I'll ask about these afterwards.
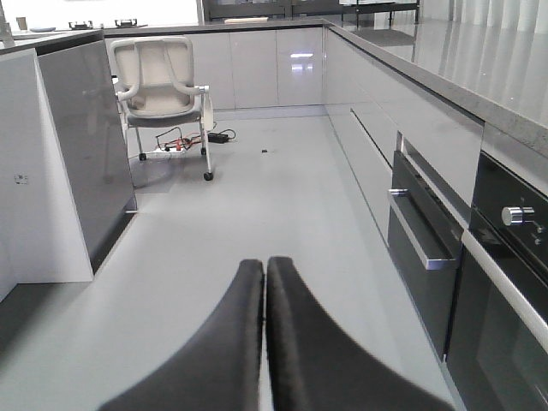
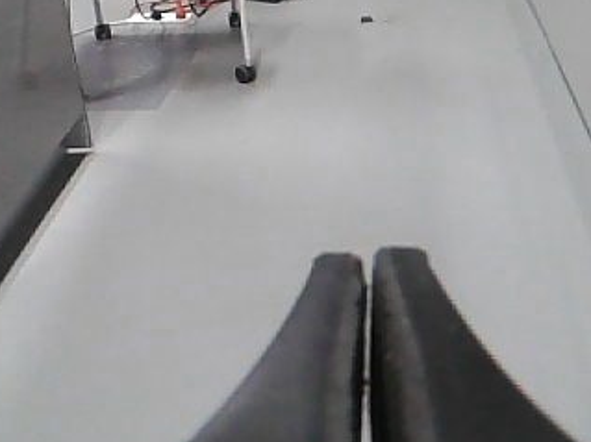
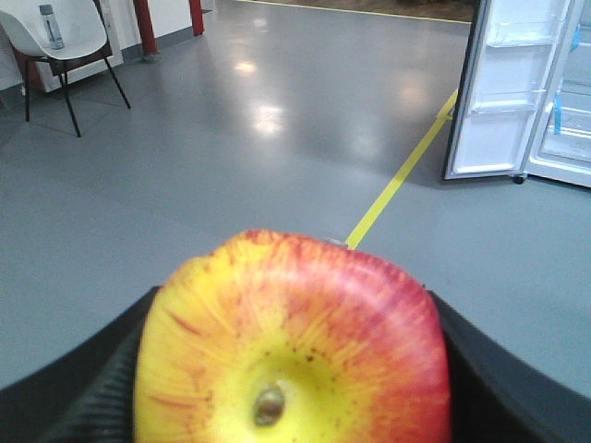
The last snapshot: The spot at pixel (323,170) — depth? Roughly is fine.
The estimated depth of the spot at pixel (323,170) from the camera is 8 ft.

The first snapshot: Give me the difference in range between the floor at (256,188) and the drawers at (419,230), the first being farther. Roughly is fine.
Relative to the camera, the floor at (256,188) is deeper than the drawers at (419,230) by 4 ft.

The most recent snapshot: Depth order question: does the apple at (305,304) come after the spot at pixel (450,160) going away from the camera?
no

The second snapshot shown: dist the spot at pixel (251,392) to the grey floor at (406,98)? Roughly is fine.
The distance separating the spot at pixel (251,392) and the grey floor at (406,98) is roughly 8 ft.

